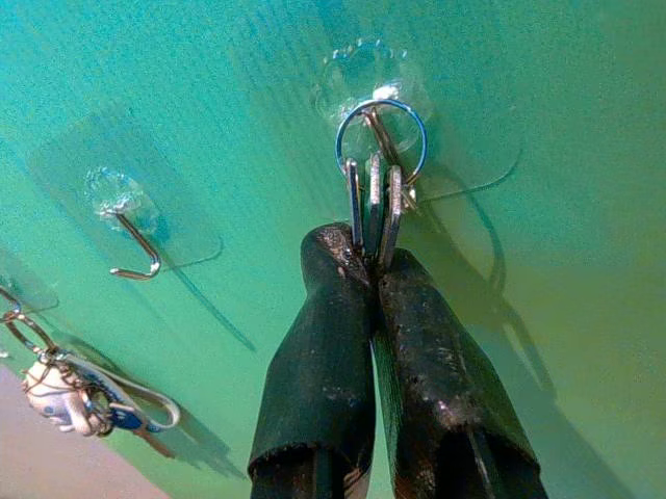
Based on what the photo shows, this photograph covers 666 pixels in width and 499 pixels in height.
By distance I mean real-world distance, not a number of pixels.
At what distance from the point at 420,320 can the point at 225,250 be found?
0.289 ft

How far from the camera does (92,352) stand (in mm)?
219

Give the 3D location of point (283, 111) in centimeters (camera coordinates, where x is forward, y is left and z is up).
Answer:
(10.5, 1.2, 3.3)

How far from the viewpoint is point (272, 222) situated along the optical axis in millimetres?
128

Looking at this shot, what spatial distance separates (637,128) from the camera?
0.280 feet

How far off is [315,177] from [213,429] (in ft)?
0.62

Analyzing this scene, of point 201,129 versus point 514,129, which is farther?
point 201,129

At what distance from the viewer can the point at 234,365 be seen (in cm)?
18.8

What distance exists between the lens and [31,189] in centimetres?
15.0

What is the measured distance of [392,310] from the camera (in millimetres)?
77

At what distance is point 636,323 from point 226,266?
0.423 ft

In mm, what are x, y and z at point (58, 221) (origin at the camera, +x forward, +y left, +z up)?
(157, 104, 8)

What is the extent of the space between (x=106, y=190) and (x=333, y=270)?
0.10 m

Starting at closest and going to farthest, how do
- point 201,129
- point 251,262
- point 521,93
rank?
1. point 521,93
2. point 201,129
3. point 251,262

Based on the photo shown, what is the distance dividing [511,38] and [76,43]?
10.8 cm

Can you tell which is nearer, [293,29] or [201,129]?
[293,29]

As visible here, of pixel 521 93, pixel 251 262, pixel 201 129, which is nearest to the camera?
pixel 521 93

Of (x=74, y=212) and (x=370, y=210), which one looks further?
(x=74, y=212)

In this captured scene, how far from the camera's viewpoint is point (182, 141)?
0.12m

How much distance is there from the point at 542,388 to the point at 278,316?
9.7 cm

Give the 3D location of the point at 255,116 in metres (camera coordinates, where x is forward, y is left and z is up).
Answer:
(0.108, 0.020, 0.033)

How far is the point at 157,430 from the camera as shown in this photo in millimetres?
220

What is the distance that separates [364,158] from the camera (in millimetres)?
105
